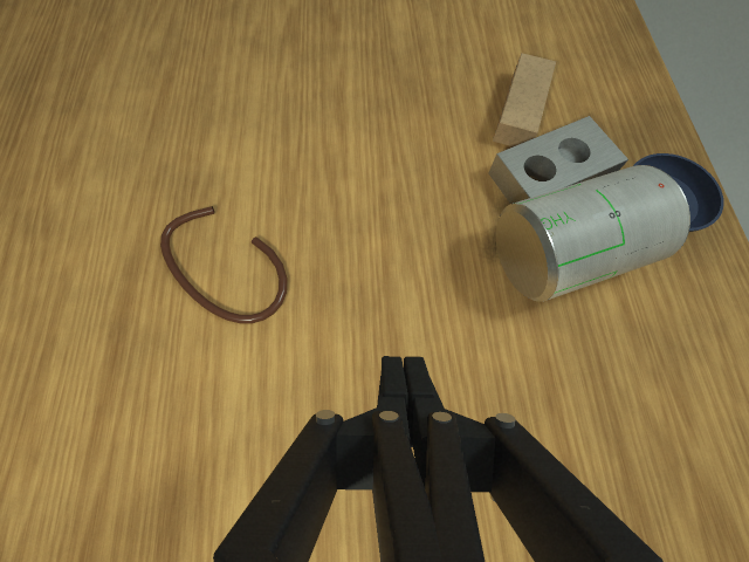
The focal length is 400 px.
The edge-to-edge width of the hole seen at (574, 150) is 2.7 centimetres.
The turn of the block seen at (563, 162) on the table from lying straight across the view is 26°.
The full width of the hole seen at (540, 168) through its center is 2.7 centimetres.
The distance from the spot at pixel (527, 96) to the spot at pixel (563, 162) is 7.8 centimetres.
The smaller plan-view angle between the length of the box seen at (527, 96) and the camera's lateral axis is 70°.
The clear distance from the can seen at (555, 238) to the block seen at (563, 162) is 0.7 centimetres.
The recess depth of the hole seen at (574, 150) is 1.3 centimetres.
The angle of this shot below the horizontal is 67°.
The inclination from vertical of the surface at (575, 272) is 34°.
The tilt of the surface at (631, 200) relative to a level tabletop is 1°.
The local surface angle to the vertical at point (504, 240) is 0°.
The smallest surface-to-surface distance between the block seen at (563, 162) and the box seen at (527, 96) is 0.5 centimetres.
